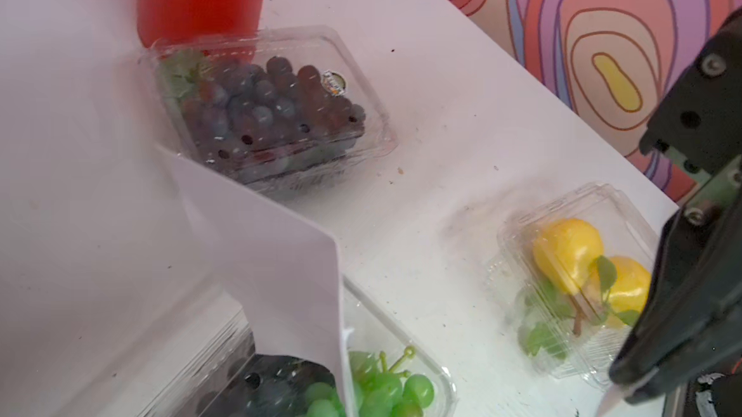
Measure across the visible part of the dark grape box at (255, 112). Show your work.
Actual span ≈ 16.2 cm
Opposite edges: (170, 122), (379, 100)
Span in pixels = √((379 − 170)² + (122 − 100)²) = 210 px
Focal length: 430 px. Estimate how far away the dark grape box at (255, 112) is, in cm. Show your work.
Distance from the camera = focal length × actual span ÷ span in pixels = 430 × 16.2 ÷ 210 = 33.2 cm
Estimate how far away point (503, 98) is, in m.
0.55
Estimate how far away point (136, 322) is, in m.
0.27
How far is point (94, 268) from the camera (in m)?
0.28
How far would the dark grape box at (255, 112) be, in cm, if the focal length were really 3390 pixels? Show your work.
Distance from the camera = focal length × actual span ÷ span in pixels = 3390 × 16.2 ÷ 210 = 261.5 cm
